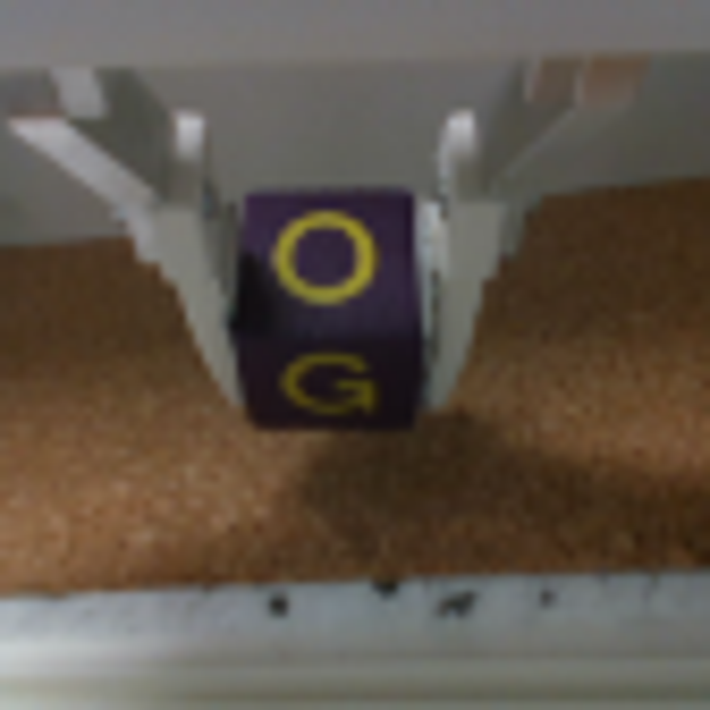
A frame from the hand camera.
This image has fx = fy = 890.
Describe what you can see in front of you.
Two pale gripper fingers reach down on either side of a dark purple block with yellow letters on it. Below is a brown, speckled surface that looks like cork, with a whitish strip bearing dark marks along the bottom of the view.
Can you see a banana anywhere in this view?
No, there isn't one.
Roughly how far is the surface at [316, 240] from the purple block at [333, 316] in the actual scene, in m?
distance from the surface at [316, 240] to the purple block at [333, 316] is roughly 0.019 metres
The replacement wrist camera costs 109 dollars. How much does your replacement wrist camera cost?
109 dollars
is the surface at [367, 452] nearer to camera compared to the purple block at [333, 316]
Write 1 for yes and 0 for no.
0
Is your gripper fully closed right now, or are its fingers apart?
Your gripper's fingers are apart, with an object between them.
